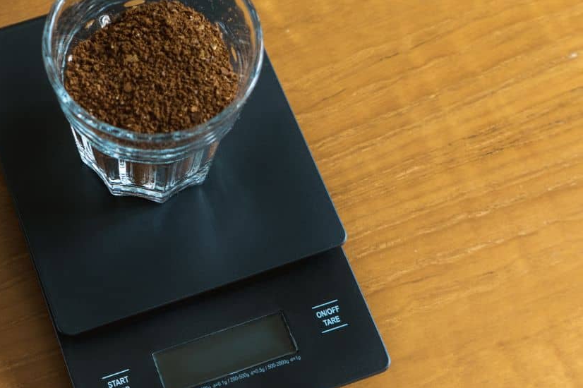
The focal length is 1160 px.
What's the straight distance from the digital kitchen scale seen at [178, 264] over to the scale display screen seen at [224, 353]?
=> Best guess: 1.6 in.
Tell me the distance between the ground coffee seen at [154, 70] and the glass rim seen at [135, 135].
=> The distance is about 1.3 in.
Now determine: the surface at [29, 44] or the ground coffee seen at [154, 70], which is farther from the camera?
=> It would be the surface at [29, 44].
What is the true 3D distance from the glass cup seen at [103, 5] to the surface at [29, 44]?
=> Close to 2.1 in.
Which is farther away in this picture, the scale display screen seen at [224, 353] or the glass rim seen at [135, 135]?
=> Farther: the scale display screen
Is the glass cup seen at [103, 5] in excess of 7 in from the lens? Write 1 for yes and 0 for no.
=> 1
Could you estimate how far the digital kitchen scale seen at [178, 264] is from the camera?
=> Close to 19.0 in.
